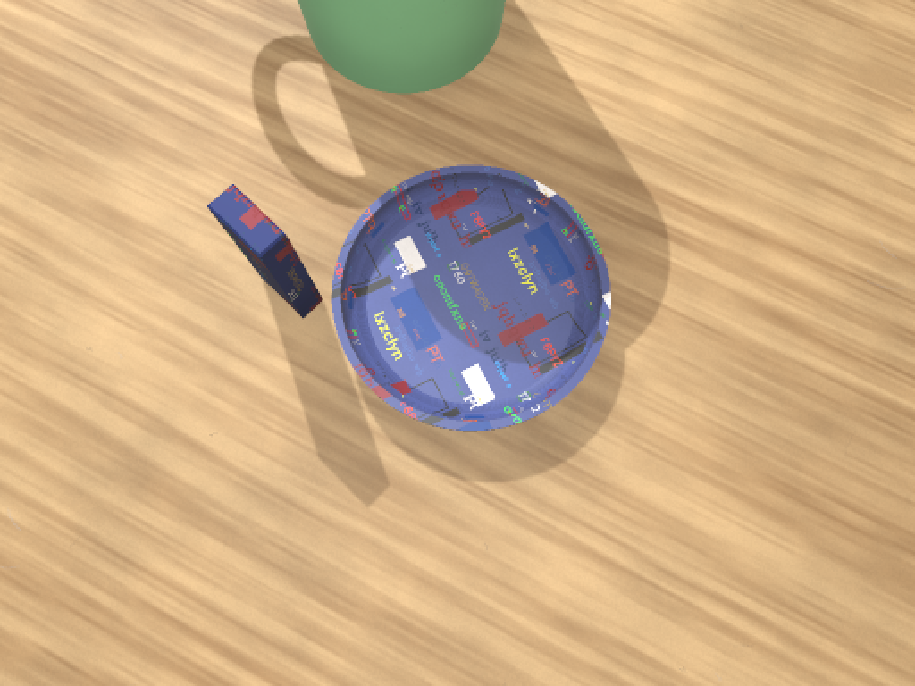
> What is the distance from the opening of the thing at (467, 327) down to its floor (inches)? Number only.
0.5
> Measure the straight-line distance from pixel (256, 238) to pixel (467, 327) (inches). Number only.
3.8
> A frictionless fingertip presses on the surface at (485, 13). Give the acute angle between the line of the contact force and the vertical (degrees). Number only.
88
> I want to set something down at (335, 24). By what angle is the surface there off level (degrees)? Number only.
88
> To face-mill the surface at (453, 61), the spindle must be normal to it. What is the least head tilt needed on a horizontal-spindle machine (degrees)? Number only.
2
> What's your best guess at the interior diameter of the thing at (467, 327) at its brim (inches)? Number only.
4.1
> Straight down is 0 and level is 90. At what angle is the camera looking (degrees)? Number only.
14
